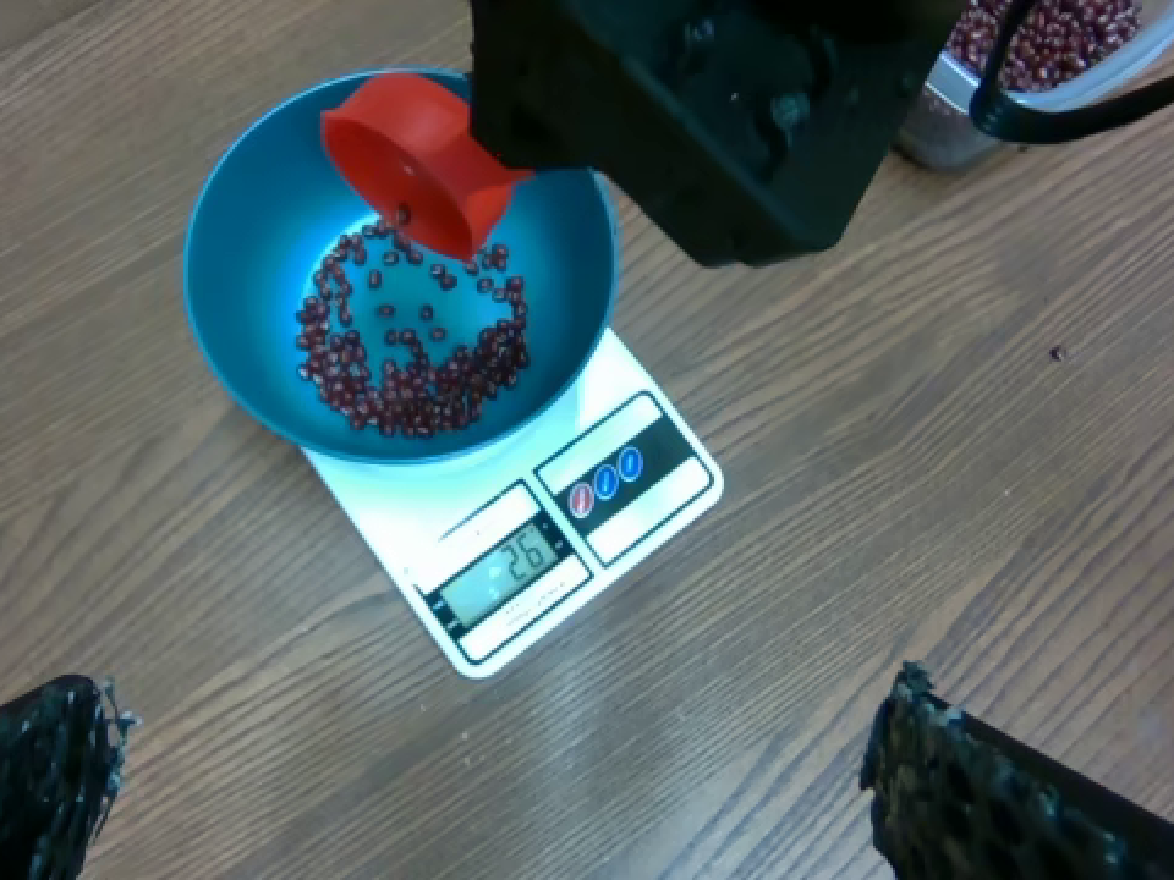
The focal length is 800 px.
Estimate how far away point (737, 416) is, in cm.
39.6
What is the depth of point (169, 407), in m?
0.395
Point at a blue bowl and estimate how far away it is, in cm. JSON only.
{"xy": [277, 209], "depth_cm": 34.6}
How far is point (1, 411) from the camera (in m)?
0.393
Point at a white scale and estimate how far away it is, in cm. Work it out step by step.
Position in the image: (509, 526)
Edge pixels: (389, 571), (657, 386)
Span in the image = sqrt((657 - 389)^2 + (571 - 386)^2) = 326 px
True span: about 15.1 cm
Distance from the camera = focal length * true span / span in the image = 800 * 15.1 / 326 = 37.1 cm
